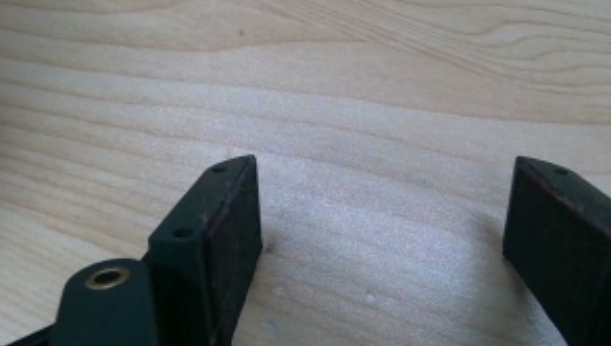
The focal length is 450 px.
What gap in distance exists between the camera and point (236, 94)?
0.13m

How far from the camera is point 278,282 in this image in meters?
0.11

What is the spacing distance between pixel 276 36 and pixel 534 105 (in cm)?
8.1

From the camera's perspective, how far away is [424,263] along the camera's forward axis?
0.346 feet

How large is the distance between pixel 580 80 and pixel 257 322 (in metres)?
0.11

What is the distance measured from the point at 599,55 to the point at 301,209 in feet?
0.34

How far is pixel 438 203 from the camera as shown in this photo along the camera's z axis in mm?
113

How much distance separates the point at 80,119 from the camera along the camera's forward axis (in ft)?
0.44

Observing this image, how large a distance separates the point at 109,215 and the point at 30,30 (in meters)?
0.08

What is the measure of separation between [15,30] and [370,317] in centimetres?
14.2

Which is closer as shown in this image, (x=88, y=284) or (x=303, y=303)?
(x=88, y=284)

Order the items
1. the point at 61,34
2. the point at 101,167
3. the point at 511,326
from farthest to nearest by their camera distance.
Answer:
the point at 61,34 > the point at 101,167 > the point at 511,326

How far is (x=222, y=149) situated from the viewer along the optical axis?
125mm

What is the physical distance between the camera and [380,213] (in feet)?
0.37

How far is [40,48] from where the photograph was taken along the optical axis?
0.486ft

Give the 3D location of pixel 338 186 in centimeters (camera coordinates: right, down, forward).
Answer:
(0.9, 0.4, 11.7)

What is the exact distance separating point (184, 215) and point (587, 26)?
0.456ft

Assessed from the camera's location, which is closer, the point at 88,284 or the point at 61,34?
the point at 88,284

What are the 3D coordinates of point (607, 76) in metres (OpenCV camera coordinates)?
(0.091, -0.029, 0.129)

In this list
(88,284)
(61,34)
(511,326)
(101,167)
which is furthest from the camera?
(61,34)

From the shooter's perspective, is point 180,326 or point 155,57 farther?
point 155,57

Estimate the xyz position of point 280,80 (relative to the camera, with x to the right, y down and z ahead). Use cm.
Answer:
(-0.7, -2.7, 13.6)

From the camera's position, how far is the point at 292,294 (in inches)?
4.11
